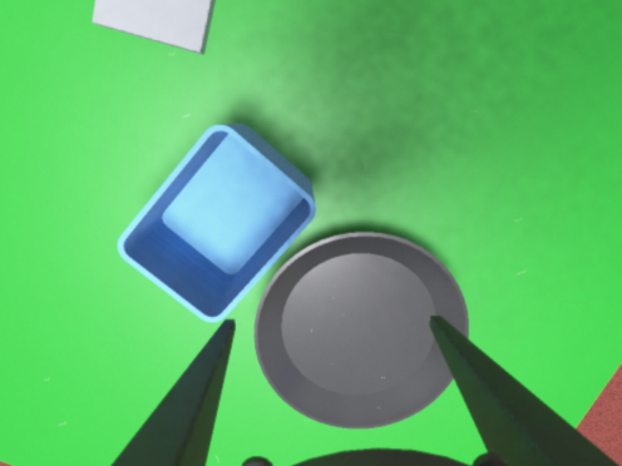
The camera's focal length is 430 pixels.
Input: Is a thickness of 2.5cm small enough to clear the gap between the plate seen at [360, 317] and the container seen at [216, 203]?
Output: no
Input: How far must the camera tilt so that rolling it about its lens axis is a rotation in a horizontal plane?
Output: ~15 deg
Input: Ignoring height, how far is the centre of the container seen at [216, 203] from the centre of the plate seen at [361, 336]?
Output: ~11.7cm
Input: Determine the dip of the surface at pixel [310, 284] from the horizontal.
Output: ~0 deg
